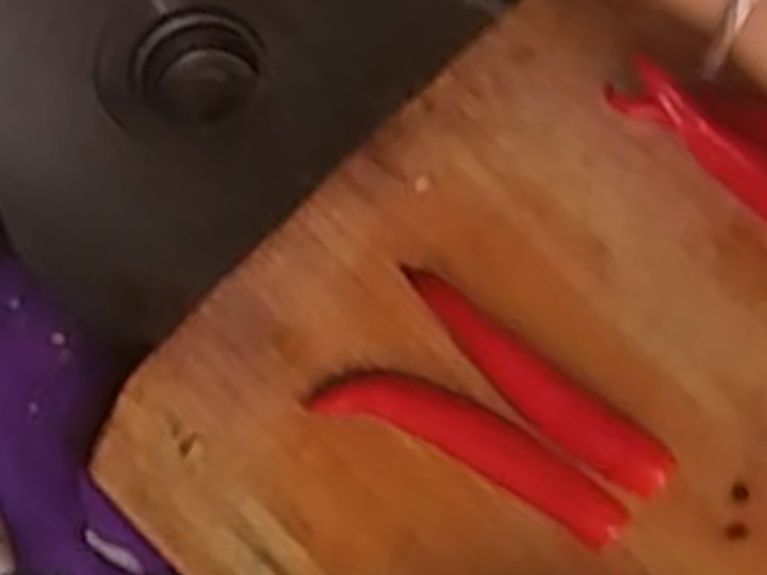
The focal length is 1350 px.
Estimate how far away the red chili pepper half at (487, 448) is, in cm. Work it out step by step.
Edges: (335, 380), (627, 522)
True size ≈ 11.3 cm
Size in the image = sqrt((627 - 335)^2 + (522 - 380)^2) = 325 px
Distance from the camera = focal length * true size / size in the image = 1350 * 11.3 / 325 = 46.9 cm
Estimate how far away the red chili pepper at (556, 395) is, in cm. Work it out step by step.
Edges: (406, 271), (671, 471)
True size ≈ 11.7 cm
Size in the image = sqrt((671 - 406)^2 + (471 - 271)^2) = 332 px
Distance from the camera = focal length * true size / size in the image = 1350 * 11.7 / 332 = 47.6 cm
